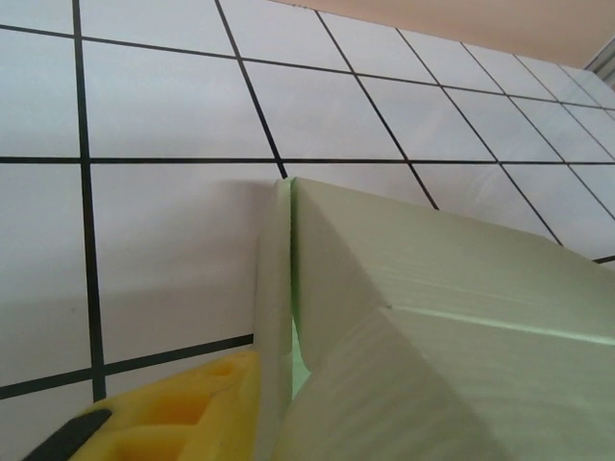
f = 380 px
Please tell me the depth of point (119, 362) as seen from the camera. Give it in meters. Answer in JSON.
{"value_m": 0.135}
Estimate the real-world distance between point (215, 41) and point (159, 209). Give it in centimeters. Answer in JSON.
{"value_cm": 16.0}
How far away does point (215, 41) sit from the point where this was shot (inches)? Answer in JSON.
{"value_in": 10.7}
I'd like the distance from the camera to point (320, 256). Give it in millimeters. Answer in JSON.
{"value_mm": 123}
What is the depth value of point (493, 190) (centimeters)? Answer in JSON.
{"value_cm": 28.7}
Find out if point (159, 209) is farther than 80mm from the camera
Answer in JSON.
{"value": true}
